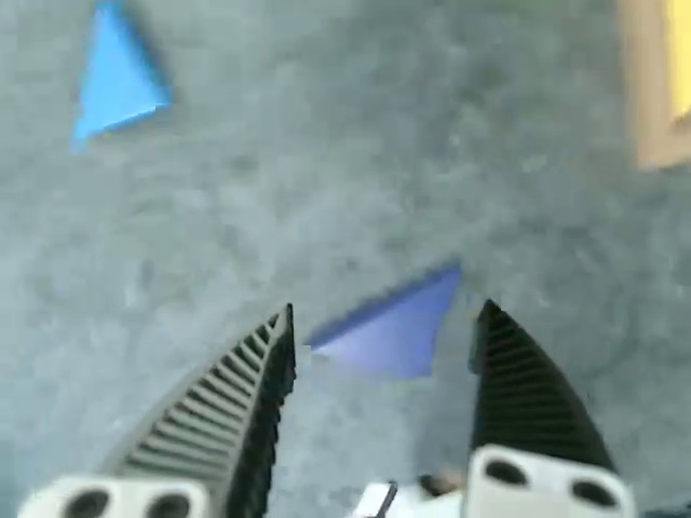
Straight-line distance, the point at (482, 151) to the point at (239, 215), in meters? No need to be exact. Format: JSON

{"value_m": 0.09}

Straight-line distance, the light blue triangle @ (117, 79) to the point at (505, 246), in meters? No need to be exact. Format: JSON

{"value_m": 0.15}

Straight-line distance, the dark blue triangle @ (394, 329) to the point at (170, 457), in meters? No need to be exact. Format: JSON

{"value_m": 0.12}

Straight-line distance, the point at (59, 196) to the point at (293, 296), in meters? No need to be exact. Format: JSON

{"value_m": 0.09}

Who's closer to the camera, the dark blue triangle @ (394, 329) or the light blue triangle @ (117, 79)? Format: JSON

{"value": "light blue triangle"}

